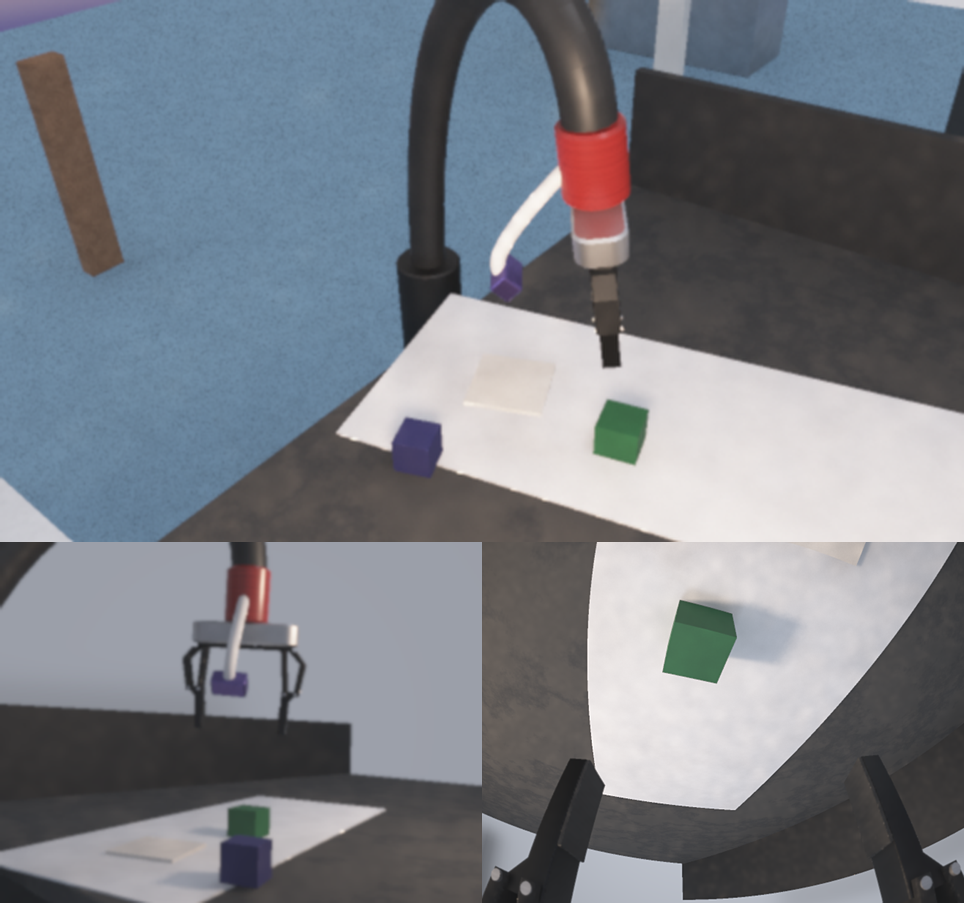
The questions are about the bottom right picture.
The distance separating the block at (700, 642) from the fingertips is 4.4 in.
